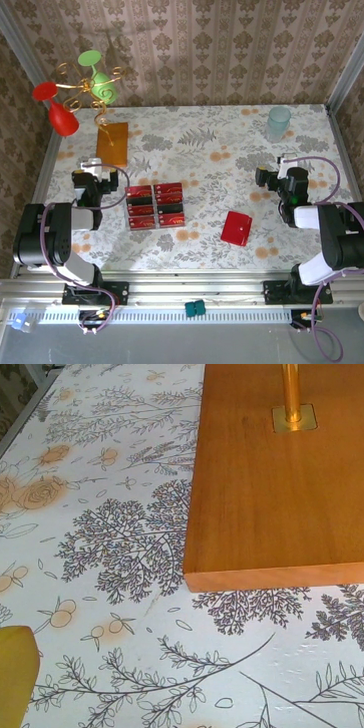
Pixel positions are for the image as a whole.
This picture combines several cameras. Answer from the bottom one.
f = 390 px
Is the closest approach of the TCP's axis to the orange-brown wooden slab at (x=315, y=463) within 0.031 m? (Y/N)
N
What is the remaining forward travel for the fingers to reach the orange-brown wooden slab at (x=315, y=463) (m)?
0.129 m
